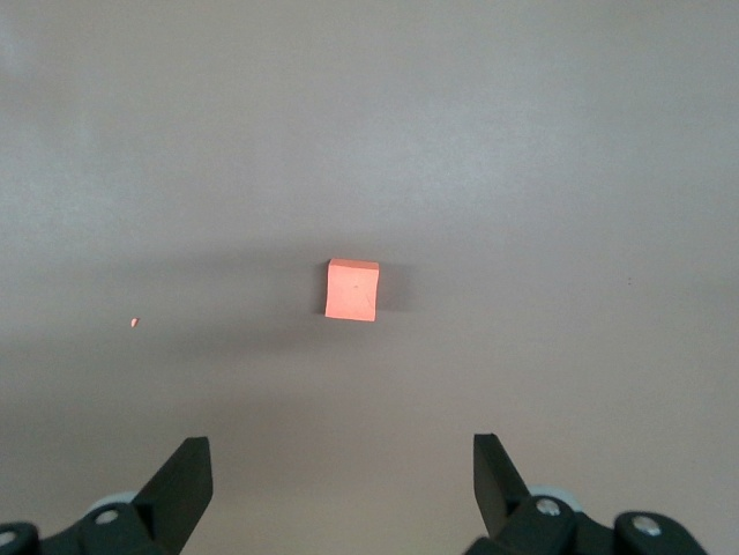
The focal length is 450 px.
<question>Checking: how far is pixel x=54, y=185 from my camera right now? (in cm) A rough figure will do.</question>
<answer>approx. 56 centimetres</answer>
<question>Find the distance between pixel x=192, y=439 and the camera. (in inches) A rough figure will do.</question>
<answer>approx. 6 inches</answer>
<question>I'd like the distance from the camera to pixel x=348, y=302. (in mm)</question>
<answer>approx. 524 millimetres</answer>
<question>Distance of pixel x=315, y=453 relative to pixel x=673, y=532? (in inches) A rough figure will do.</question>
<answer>approx. 23 inches</answer>
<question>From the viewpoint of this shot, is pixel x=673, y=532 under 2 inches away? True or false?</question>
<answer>false</answer>
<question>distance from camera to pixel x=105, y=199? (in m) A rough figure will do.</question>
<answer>approx. 0.56 metres</answer>
